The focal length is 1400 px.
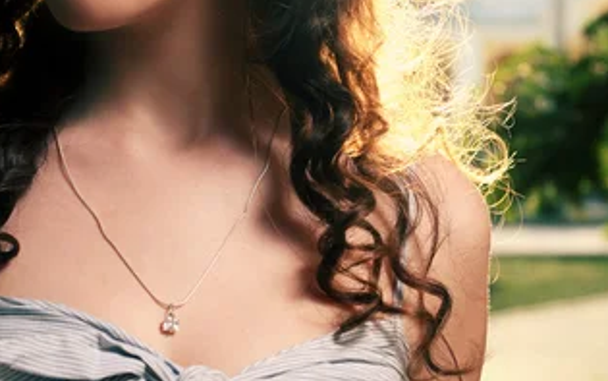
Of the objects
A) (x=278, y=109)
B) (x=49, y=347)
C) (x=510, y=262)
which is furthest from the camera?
(x=510, y=262)

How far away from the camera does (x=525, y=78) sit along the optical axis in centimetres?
530

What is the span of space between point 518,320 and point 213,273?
1520 centimetres

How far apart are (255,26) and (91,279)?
0.36 m

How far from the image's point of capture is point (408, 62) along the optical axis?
1.78 metres

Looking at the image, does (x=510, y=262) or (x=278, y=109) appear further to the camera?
(x=510, y=262)

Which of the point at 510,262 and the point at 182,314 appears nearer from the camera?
the point at 182,314

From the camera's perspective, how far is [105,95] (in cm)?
155

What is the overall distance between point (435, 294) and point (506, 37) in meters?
27.3

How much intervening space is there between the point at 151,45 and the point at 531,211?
3.97 metres

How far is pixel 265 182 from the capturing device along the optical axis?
1534mm

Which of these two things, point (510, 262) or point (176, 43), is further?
point (510, 262)

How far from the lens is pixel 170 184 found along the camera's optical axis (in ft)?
4.91

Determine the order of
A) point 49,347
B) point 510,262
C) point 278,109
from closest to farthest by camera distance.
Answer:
1. point 49,347
2. point 278,109
3. point 510,262

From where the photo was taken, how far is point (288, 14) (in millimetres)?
1570

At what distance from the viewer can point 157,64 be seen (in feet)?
5.04

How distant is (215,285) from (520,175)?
3.78 metres

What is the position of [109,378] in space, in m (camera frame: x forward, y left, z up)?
(1.33, 0.18, -0.18)

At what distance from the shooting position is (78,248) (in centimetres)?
144

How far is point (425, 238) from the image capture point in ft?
4.99

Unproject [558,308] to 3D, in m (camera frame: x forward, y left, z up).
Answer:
(17.25, -3.17, -1.47)

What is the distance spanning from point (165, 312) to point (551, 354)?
12.2 m

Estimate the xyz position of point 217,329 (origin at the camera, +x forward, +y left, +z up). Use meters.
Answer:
(1.39, 0.09, -0.14)
